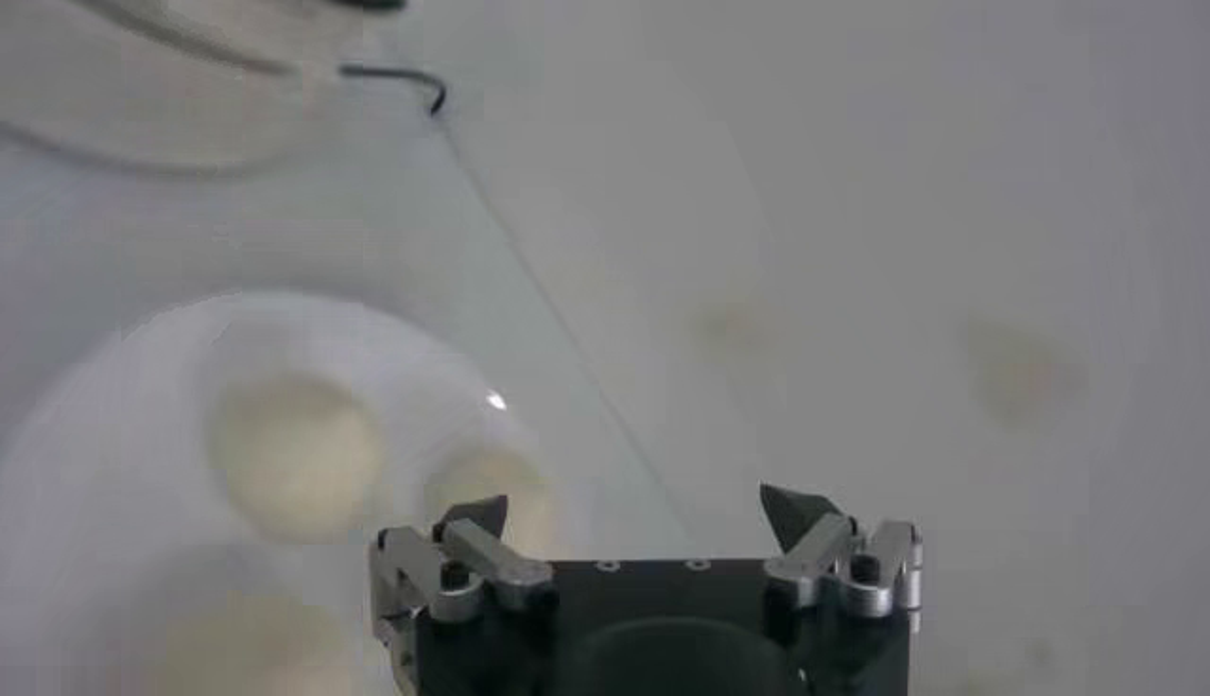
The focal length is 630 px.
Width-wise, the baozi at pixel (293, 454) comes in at 3.4 in.
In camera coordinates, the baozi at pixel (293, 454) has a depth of 12.6 in.
